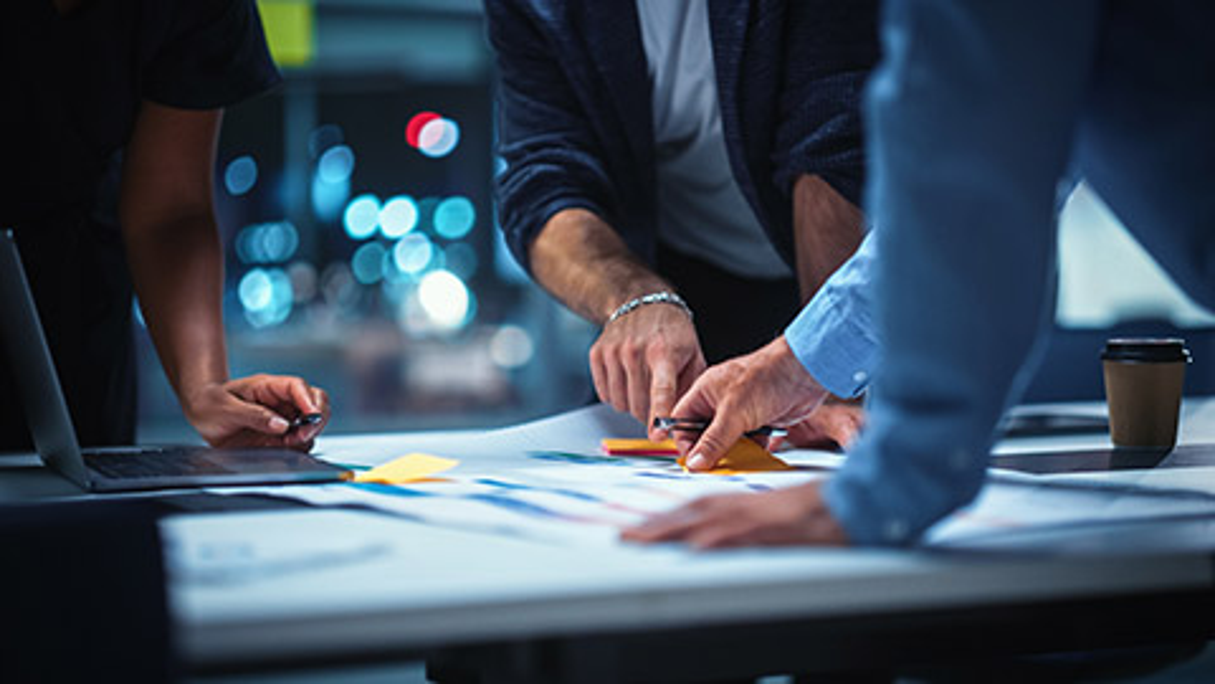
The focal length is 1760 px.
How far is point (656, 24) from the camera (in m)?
2.121
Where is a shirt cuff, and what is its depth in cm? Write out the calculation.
Position in the image: (834, 343)
Opposite edges: (816, 297), (856, 393)
Size in the image = √((856 − 816)² + (393 − 297)²) = 104 px
Real size ≈ 9.6 cm
Distance = focal length × real size / size in the image = 1760 × 9.6 / 104 = 162.5 cm
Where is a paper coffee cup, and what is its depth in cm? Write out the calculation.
Position in the image: (1145, 391)
Opposite edges: (1142, 447), (1145, 338)
Size in the image = √((1145 − 1142)² + (447 − 338)²) = 109 px
Real size ≈ 11.8 cm
Distance = focal length × real size / size in the image = 1760 × 11.8 / 109 = 190.5 cm
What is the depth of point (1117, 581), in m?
1.198
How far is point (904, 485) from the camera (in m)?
1.192
